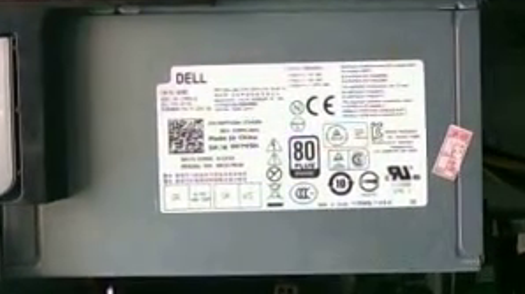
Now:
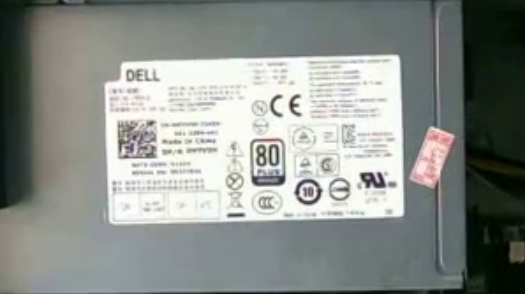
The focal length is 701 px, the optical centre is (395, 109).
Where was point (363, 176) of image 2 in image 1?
[390, 170]
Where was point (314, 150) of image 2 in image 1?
[346, 146]
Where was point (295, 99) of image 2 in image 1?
[328, 100]
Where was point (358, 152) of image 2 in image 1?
[386, 147]
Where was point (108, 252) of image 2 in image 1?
[159, 238]
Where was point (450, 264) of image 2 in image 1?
[468, 249]
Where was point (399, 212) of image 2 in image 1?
[422, 201]
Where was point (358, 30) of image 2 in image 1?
[386, 38]
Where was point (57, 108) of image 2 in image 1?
[113, 108]
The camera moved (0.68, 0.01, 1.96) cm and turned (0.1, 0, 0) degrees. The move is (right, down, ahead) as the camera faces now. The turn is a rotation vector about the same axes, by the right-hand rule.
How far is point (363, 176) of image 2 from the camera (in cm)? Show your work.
Same point in image 1: (390, 170)
Lens distortion: small
Corrected for the turn = (390, 170) rotated by (-0.1, 0, 0) degrees = (390, 171)
Disparity in x = 390 − 363 = 27 px
Pixels from centre = 390 − 395 = -5 px
Depth = (focal length × move right − pixels from centre × move ahead) ÷ disparity = (701 × 0.68 − (-5) × 1.96) ÷ 27 = (476.68 − (-9.8)) ÷ 27 = 486.48 ÷ 27 = 18.0 cm
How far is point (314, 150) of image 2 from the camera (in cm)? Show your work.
Same point in image 1: (346, 146)
Lens distortion: small
Corrected for the turn = (346, 146) rotated by (-0.1, 0, 0) degrees = (346, 147)
Disparity in x = 346 − 314 = 32 px
Pixels from centre = 346 − 395 = -49 px
Depth = (focal length × move right − pixels from centre × move ahead) ÷ disparity = (701 × 0.68 − (-49) × 1.96) ÷ 32 = (476.68 − (-96.04)) ÷ 32 = 572.72 ÷ 32 = 17.9 cm
